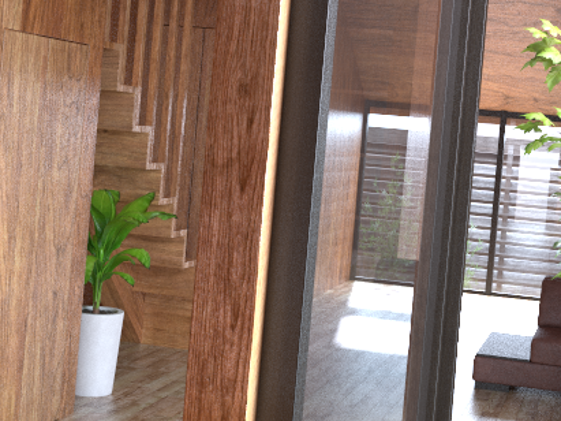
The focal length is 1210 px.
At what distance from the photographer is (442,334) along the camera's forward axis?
3863mm

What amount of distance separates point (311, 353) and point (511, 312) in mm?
7203

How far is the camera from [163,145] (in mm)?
6093

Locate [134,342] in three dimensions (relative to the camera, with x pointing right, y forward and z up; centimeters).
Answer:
(-81, 693, -74)

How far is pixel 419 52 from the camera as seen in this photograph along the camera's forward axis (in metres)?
3.09

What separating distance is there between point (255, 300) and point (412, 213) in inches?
57.2

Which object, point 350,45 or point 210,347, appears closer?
point 210,347

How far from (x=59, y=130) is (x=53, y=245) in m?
0.46

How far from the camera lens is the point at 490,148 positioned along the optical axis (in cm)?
1009

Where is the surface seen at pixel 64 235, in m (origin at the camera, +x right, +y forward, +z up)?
(-0.87, 5.03, -0.10)

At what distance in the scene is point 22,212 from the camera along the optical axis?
4.66 meters

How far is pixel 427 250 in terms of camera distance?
11.7ft

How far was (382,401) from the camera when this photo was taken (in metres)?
3.06

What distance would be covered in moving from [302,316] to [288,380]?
10 cm

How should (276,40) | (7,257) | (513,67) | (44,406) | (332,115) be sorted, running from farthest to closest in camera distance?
1. (513,67)
2. (44,406)
3. (7,257)
4. (332,115)
5. (276,40)

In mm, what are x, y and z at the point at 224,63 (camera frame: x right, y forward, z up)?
(-84, 1837, 223)

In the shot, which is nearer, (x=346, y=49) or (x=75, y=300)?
(x=346, y=49)

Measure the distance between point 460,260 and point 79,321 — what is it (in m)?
2.03

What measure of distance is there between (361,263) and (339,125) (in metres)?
0.43

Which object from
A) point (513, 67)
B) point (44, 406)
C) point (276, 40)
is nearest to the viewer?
point (276, 40)

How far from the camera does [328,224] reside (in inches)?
90.5

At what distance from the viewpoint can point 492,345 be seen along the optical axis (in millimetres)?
6643

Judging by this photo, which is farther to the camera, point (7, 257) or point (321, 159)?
point (7, 257)
